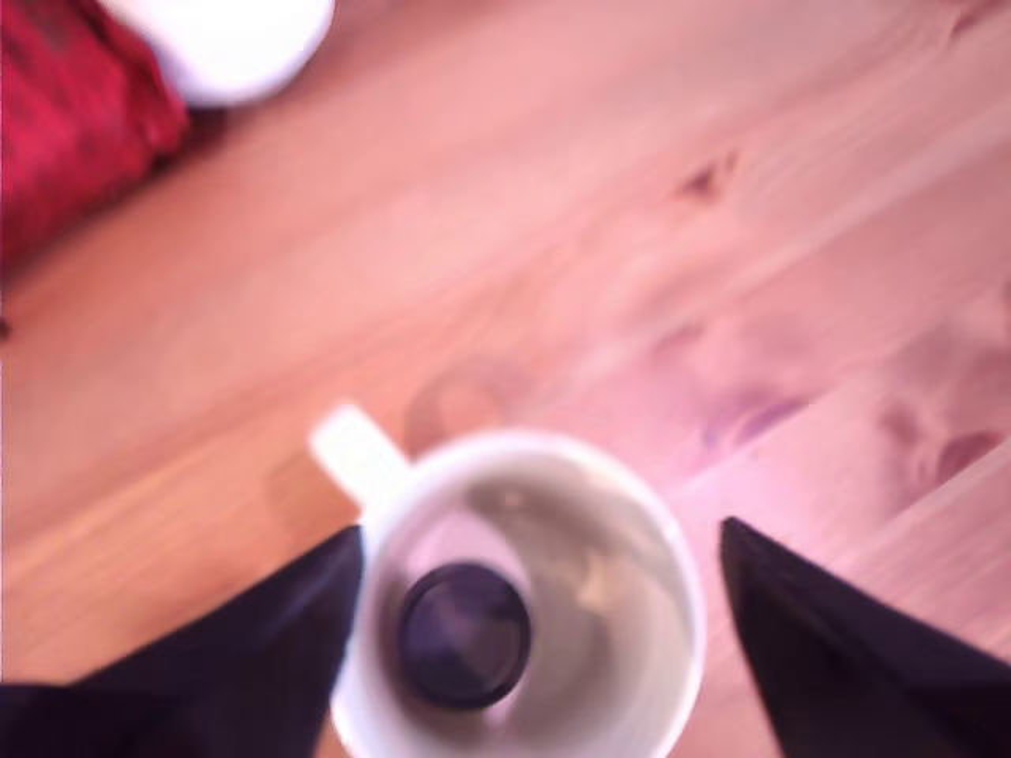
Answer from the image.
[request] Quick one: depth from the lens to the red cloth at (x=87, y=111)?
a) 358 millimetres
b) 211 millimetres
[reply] b)
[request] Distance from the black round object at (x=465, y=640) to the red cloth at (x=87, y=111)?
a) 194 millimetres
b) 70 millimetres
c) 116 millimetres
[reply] a)
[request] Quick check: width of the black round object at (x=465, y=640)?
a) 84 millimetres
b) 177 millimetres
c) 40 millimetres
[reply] c)
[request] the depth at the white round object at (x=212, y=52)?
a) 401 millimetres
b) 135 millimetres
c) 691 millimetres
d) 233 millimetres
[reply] d)
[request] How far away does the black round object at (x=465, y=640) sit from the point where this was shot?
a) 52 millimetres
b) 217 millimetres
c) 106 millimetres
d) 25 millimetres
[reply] b)
